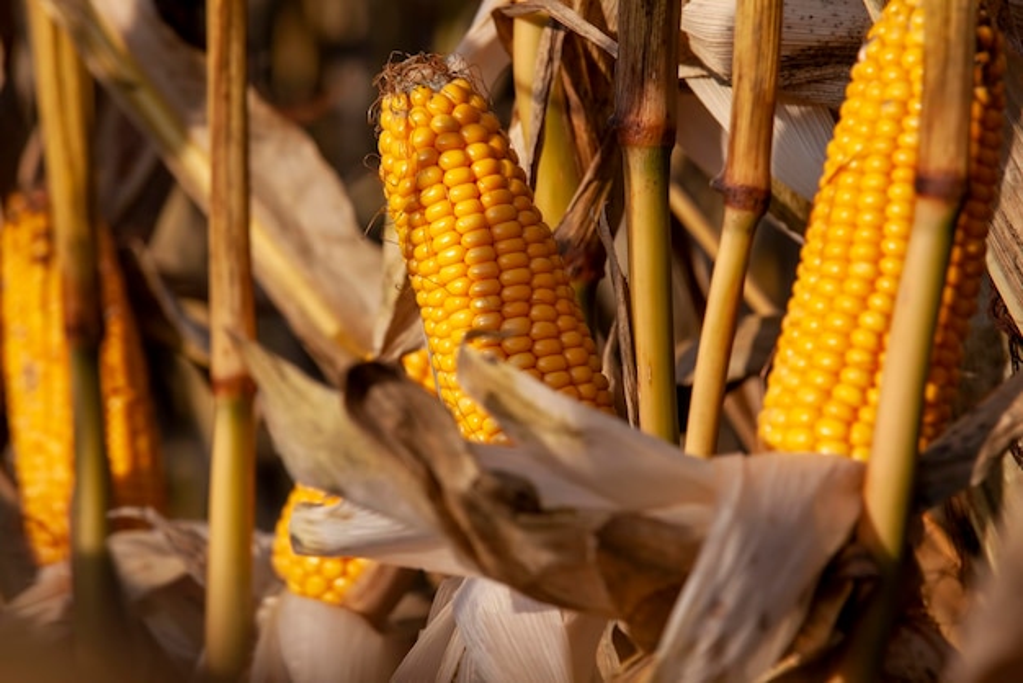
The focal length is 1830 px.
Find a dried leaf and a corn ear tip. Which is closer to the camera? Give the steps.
Dried leaf: at (585, 440), depth ~ 52.7 cm
Corn ear tip: at (419, 74), depth ~ 61.9 cm
Depths: 52.7 < 61.9
Closer to the camera: dried leaf
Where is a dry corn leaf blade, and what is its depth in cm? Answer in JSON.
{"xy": [479, 494], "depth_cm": 51.3}
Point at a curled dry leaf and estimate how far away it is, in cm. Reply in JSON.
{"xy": [330, 443], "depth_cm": 54.0}
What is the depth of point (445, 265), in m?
0.604
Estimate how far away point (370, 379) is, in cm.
52.0
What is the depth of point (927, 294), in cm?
52.6
